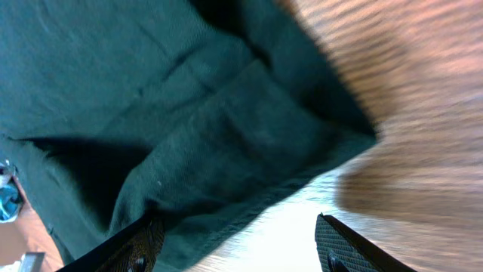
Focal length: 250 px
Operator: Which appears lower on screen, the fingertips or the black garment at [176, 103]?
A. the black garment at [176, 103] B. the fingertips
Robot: B
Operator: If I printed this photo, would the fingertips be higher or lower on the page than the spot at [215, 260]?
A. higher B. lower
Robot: A
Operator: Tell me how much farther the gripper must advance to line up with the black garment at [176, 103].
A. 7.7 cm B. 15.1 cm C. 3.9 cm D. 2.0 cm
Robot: C
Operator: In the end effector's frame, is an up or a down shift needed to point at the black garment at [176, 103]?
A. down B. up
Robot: B
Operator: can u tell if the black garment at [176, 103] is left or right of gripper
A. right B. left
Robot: B
